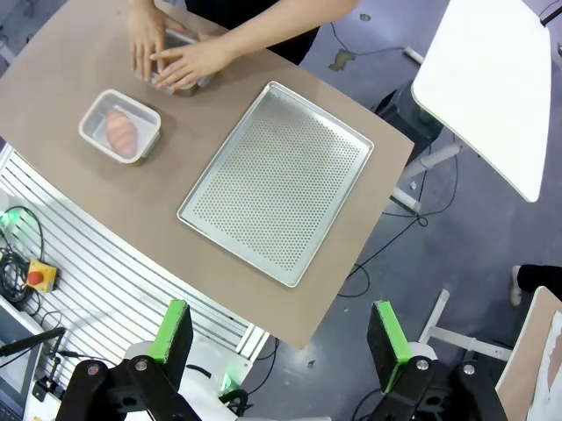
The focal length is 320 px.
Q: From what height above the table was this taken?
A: about 27.6 inches
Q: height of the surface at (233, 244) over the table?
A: about 0.0 inches
